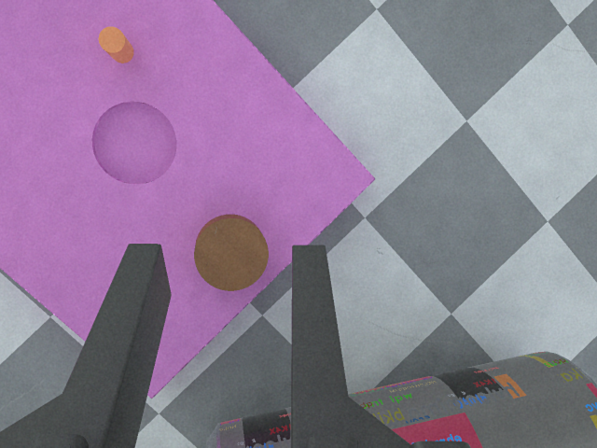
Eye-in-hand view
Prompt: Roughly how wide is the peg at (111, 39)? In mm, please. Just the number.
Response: 7

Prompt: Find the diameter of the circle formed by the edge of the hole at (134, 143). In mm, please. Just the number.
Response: 25

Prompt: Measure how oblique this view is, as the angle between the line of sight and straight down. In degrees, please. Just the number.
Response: 12

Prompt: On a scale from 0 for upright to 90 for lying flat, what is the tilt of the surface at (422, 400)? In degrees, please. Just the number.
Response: 7

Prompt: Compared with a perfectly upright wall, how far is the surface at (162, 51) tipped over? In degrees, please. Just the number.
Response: 90

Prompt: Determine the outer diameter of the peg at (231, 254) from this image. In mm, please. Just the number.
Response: 23

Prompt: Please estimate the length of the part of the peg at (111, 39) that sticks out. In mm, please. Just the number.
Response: 18

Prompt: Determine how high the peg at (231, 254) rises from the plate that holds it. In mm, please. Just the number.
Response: 11

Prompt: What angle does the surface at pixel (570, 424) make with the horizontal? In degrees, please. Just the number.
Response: 50

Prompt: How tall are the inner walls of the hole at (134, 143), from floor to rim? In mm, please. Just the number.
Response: 4

